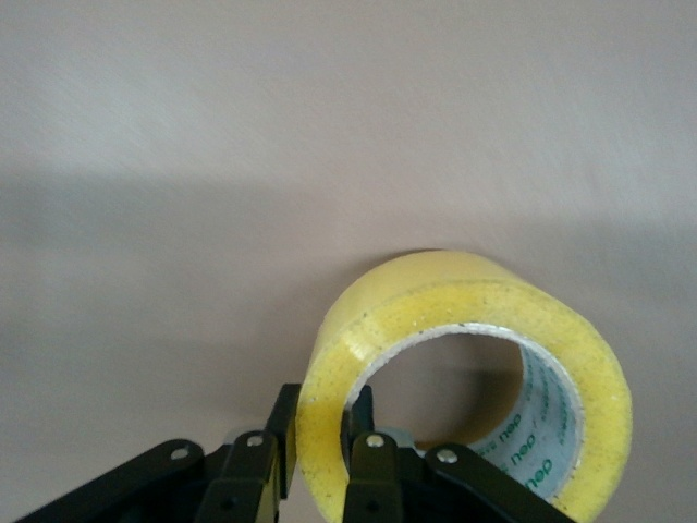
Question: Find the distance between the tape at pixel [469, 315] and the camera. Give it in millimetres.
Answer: ~124 mm

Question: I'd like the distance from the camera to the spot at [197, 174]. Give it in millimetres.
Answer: ~177 mm

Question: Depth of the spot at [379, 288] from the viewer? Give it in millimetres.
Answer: ~144 mm

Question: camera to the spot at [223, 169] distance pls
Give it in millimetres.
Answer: ~176 mm

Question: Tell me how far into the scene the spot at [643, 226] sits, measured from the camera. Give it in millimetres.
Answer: ~175 mm

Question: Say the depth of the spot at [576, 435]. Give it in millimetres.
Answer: ~133 mm

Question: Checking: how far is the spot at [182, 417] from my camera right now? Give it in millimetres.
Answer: ~197 mm

